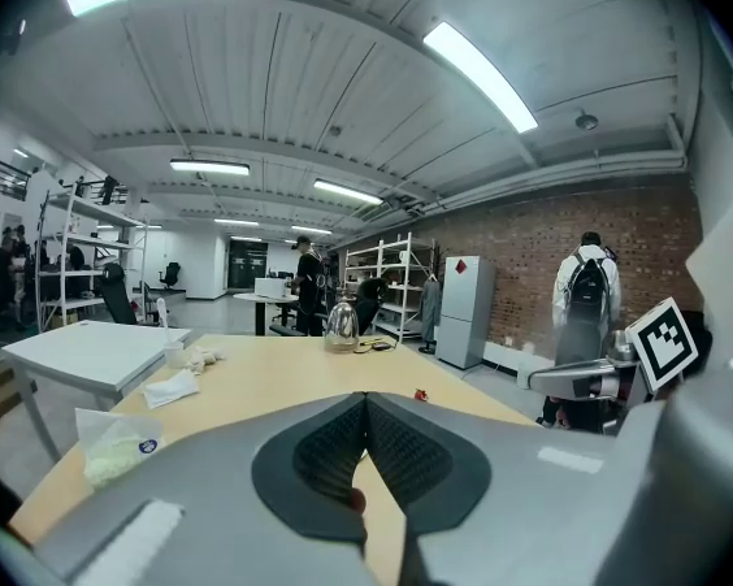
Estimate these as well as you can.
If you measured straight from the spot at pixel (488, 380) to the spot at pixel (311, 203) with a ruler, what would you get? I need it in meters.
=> About 4.691 m.
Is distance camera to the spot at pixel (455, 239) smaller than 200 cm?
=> No.
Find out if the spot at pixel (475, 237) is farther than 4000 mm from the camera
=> No.
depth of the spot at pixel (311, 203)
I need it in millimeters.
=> About 4193 mm.
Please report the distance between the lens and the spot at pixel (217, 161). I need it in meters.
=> About 1.956 m.
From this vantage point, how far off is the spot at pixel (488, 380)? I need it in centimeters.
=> About 211.9 cm.
